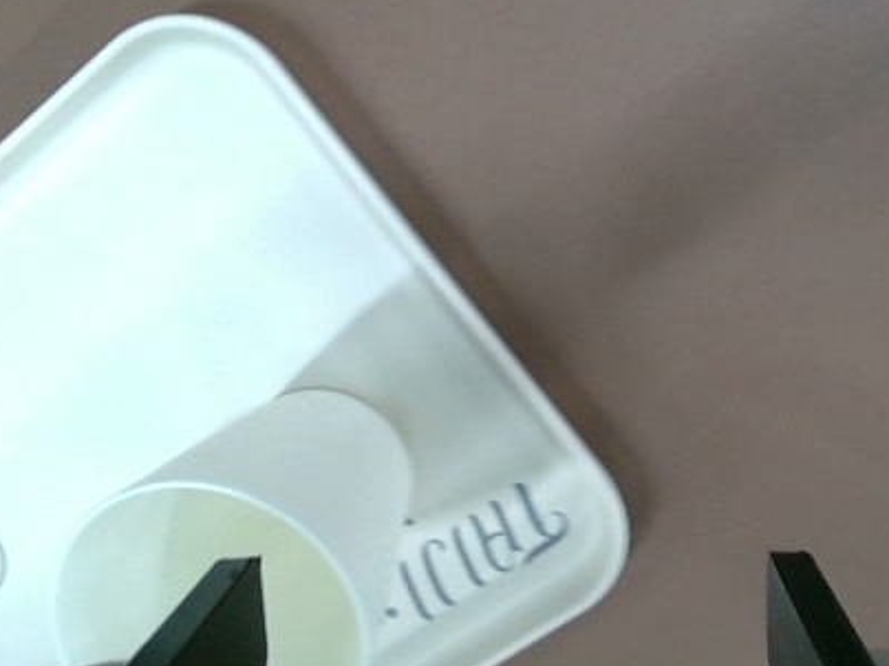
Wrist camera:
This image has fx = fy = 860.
Input: Ignoring the half of the frame that the part of the tray at (173, 254) is missing from, which half remains to look at, right or left?
Output: left
Input: Using clock directions with 12 straight ahead, is the cup at (298, 486) nearer 3 o'clock or 9 o'clock for someone behind the camera facing the same way?
Output: 9 o'clock
